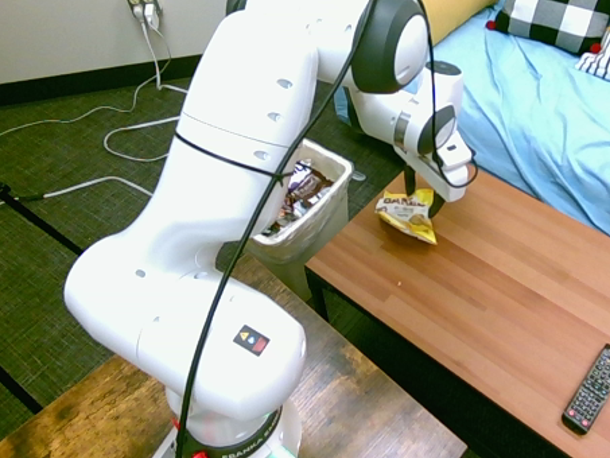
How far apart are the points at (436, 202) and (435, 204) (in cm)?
0.7
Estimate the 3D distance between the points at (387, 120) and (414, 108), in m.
0.050
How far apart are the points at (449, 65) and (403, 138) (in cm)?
16.3
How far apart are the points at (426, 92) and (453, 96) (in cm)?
5.6
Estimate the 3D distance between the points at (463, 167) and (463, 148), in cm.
3.6
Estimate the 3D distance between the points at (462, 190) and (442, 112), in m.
0.203
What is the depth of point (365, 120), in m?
0.904
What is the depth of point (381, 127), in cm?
89.7
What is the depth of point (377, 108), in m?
0.893
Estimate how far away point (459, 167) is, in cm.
99.7
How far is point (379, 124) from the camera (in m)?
0.897
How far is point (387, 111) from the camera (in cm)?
88.8
